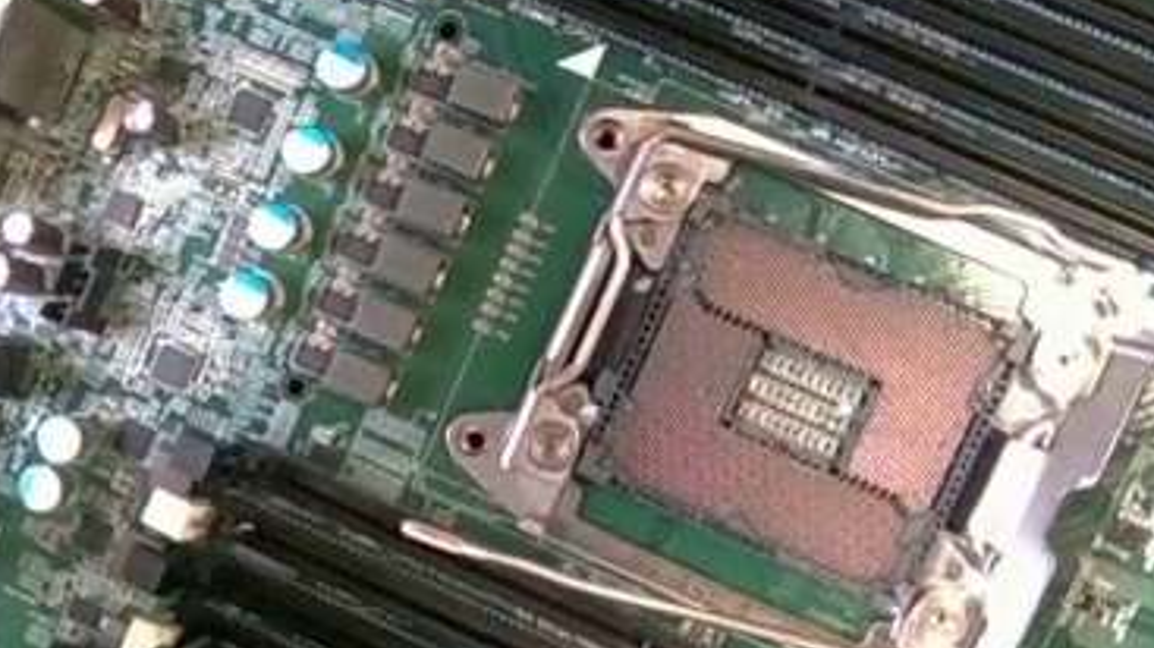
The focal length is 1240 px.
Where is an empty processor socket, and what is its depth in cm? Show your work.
Location: (800, 401)
Edge pixels: (635, 331), (965, 471)
Size in the image = sqrt((965 - 635)^2 + (471 - 331)^2) = 358 px
True size: about 5.8 cm
Distance from the camera = focal length * true size / size in the image = 1240 * 5.8 / 358 = 20.1 cm
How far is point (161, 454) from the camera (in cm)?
21.8
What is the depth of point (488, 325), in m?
0.211
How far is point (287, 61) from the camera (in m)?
0.213
